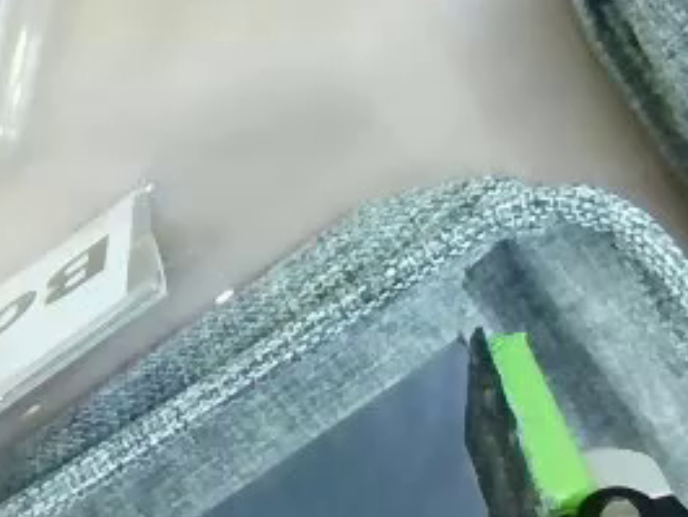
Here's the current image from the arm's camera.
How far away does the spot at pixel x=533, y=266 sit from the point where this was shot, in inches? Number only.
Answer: 7.9
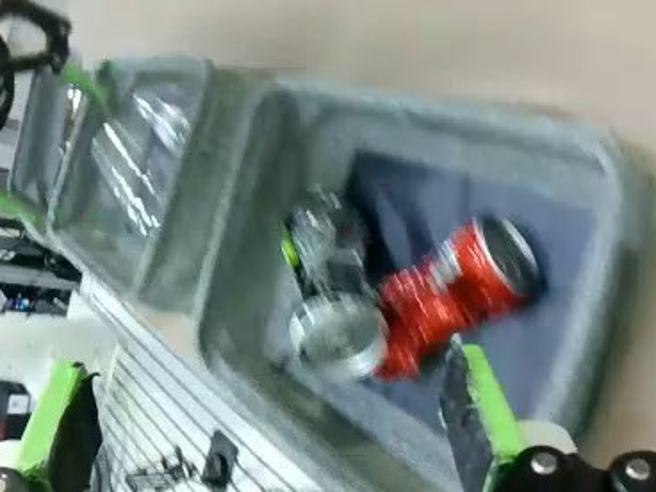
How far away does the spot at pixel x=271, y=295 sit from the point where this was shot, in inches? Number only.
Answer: 20.6
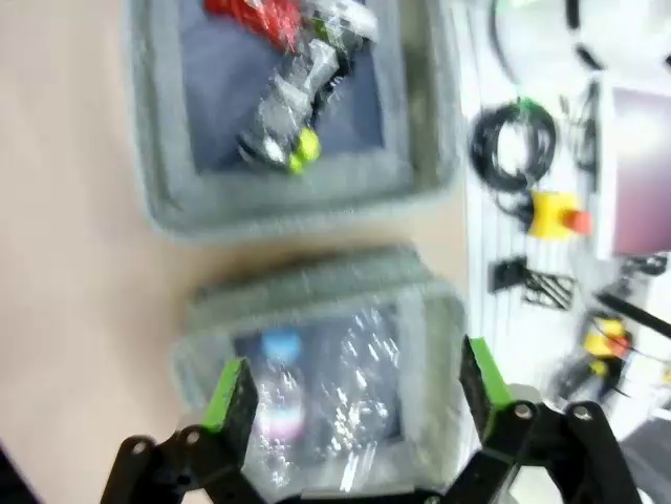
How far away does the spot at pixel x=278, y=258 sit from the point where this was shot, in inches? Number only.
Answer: 13.3
